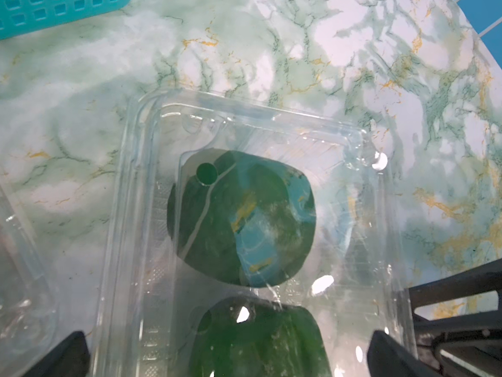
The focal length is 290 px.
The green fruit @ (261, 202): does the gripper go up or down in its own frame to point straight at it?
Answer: up
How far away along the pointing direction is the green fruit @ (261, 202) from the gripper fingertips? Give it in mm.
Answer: 50
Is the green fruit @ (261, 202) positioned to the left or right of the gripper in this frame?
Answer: right
